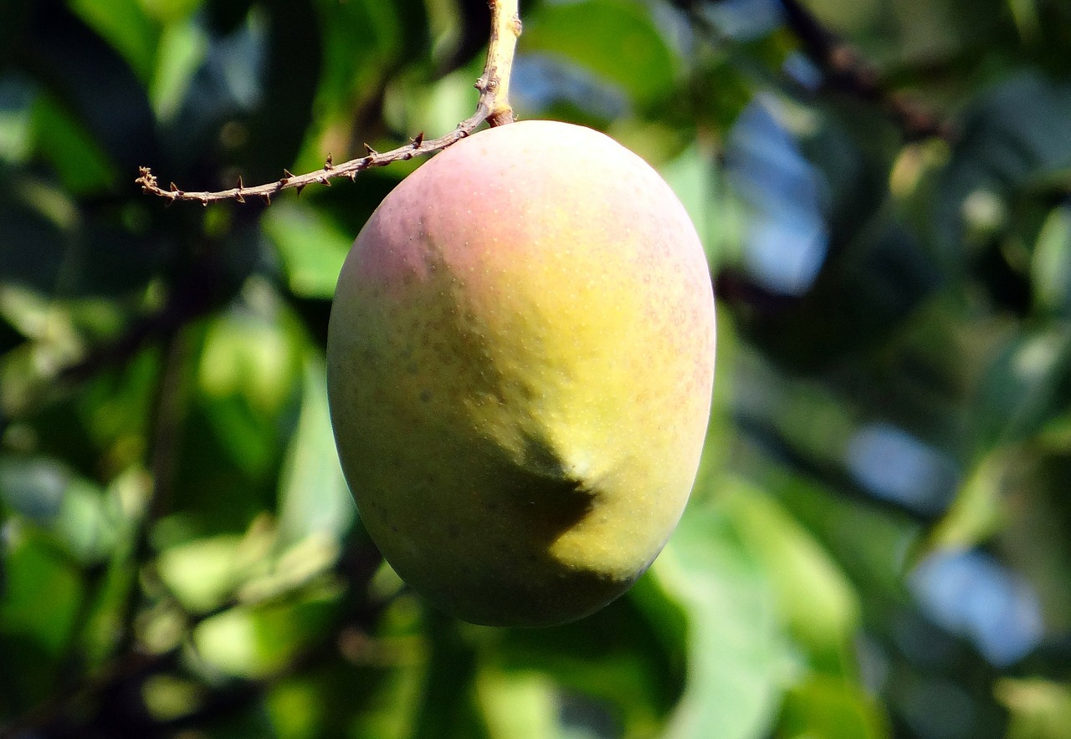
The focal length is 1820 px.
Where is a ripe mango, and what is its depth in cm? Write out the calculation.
Position in the image: (525, 374)
Edge pixels: (504, 621), (542, 121)
Size in the image = sqrt((542 - 504)^2 + (621 - 121)^2) = 501 px
Physical size: about 10.0 cm
Distance from the camera = focal length * physical size / size in the image = 1820 * 10.0 / 501 = 36.3 cm
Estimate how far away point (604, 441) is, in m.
0.362
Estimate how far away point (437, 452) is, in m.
0.356
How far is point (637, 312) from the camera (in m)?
0.363
